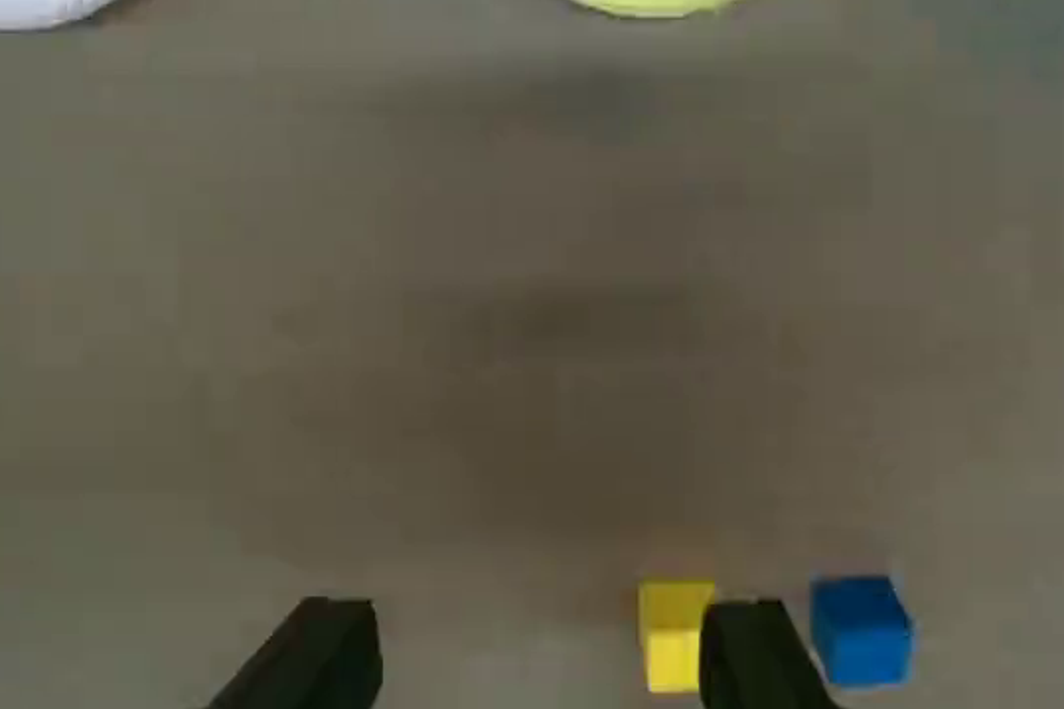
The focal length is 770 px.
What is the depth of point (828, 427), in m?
0.46
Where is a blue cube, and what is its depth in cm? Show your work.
Pixel: (861, 625)
Edges: (862, 577), (862, 686)
Size in the image = 686 - 577 = 109 px
True size: about 6.8 cm
Depth = focal length * true size / size in the image = 770 * 6.8 / 109 = 48.0 cm
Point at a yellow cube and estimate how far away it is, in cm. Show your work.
Pixel: (674, 605)
Edges: (677, 583), (677, 692)
Size in the image = 692 - 583 = 109 px
True size: about 6.6 cm
Depth = focal length * true size / size in the image = 770 * 6.6 / 109 = 46.6 cm
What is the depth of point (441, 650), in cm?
52.0
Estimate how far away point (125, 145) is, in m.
0.36
